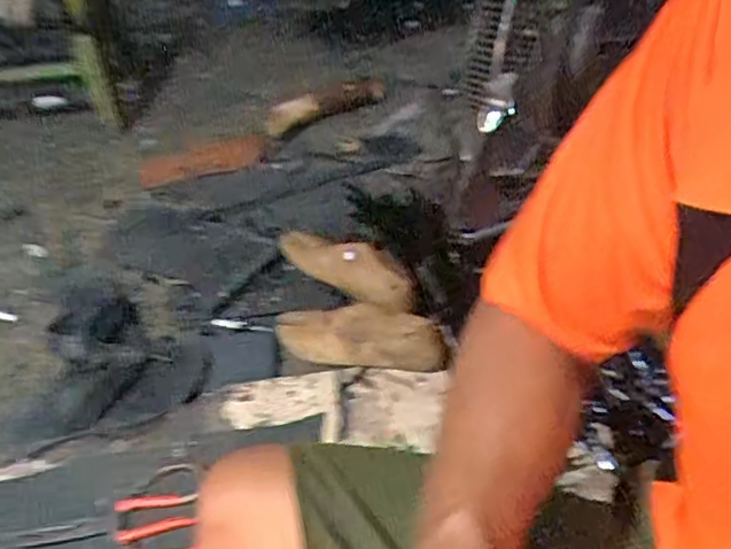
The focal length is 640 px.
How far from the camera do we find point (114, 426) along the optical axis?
0.76 meters

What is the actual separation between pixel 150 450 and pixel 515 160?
62.1 centimetres

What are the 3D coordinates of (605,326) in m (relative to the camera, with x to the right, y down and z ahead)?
(0.128, 0.028, 0.342)

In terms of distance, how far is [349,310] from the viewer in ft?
2.66

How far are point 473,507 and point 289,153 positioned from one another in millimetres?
574

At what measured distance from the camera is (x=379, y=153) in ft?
2.98

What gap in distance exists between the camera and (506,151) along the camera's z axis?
2.928 ft

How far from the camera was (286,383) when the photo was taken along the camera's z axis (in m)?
0.79

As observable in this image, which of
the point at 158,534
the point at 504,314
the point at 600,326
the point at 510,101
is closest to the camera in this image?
the point at 600,326

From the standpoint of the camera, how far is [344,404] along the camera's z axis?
77.0 cm

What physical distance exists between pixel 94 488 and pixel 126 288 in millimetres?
353

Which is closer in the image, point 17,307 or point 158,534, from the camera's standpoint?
point 158,534

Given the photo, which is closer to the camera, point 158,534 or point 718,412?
point 718,412

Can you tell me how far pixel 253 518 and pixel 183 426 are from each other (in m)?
0.29

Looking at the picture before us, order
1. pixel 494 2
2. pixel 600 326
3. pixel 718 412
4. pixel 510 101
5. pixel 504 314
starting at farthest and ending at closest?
pixel 510 101 > pixel 494 2 > pixel 504 314 > pixel 600 326 > pixel 718 412

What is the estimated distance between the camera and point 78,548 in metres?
0.65

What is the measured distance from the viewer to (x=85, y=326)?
853 millimetres

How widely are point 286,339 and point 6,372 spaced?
1.277ft

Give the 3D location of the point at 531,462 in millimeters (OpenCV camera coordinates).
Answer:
(89, 101, 344)

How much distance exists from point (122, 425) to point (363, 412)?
0.951 feet

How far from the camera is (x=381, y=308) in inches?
31.77

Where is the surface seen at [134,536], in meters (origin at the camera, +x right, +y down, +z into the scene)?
(-0.240, 0.273, 0.657)

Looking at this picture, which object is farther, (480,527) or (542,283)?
(542,283)
